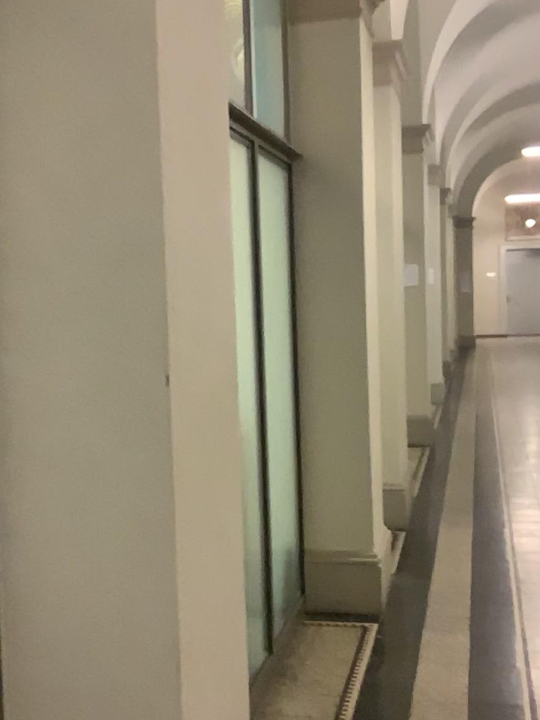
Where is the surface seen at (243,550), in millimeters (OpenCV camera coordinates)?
(-69, 495, 2733)

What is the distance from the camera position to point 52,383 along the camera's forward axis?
1808 millimetres

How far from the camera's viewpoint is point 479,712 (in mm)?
3784

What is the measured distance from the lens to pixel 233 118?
13.0 ft

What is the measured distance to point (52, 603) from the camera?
1.84 m

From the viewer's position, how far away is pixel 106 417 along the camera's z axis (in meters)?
1.79

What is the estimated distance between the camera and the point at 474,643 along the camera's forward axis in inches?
174

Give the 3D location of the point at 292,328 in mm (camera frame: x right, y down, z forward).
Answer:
(103, -142, 4858)

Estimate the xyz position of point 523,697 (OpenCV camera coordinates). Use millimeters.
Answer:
(930, 1241, 3895)

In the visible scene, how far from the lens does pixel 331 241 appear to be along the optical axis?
5.00 m

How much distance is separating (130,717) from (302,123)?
3.44 m

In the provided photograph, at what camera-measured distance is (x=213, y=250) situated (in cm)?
189

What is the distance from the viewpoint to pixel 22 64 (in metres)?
1.77

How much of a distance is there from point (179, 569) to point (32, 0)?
3.29 ft
